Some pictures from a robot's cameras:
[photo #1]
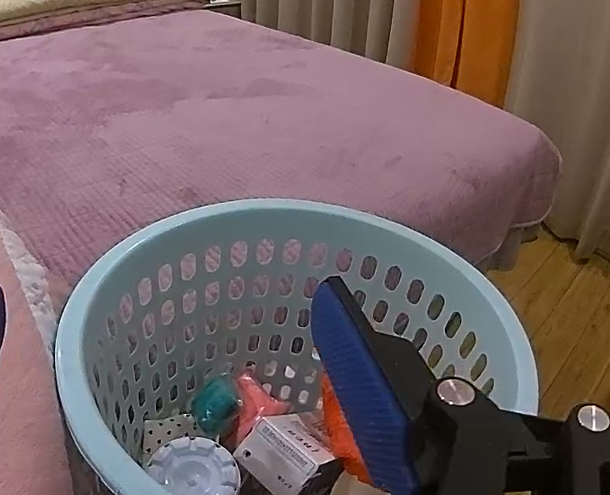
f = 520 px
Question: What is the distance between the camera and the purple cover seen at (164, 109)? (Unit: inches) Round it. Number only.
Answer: 37

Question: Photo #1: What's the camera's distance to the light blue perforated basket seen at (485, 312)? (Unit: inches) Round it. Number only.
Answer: 13

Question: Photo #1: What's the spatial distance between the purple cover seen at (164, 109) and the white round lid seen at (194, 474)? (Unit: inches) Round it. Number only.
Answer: 32

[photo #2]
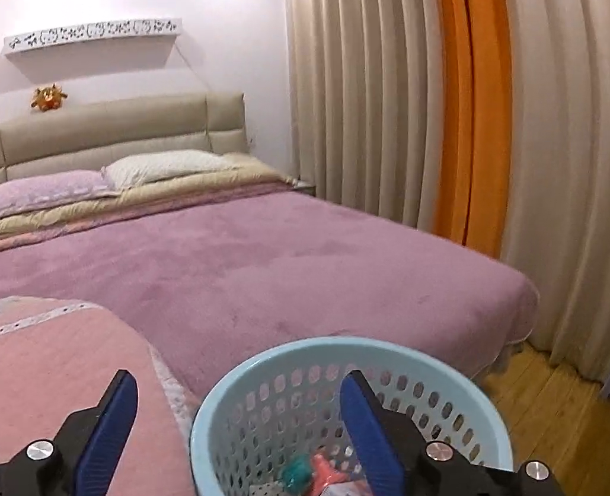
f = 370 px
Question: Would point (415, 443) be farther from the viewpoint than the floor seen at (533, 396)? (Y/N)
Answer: N.

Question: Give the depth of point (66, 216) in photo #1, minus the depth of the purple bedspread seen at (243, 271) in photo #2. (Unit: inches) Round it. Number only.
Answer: -14

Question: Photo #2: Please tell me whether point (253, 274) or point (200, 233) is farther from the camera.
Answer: point (200, 233)

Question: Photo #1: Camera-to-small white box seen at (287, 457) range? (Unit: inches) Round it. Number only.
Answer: 12

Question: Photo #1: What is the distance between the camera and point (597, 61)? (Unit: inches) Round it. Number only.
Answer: 52

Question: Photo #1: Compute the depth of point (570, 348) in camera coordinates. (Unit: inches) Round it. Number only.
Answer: 49

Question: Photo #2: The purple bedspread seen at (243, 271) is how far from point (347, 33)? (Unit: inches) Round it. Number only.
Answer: 70

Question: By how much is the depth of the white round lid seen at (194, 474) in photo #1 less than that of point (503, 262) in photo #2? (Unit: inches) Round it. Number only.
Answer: 52

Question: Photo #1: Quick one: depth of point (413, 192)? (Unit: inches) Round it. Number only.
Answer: 31

